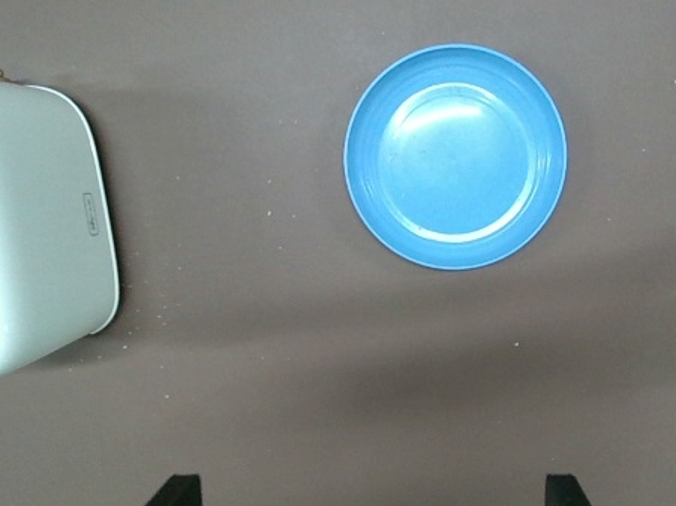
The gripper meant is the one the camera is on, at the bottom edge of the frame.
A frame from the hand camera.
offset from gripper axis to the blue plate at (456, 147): Right by 5.0 cm, then up by 13.9 cm
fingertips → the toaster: 37.3 cm
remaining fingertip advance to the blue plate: 38.1 cm
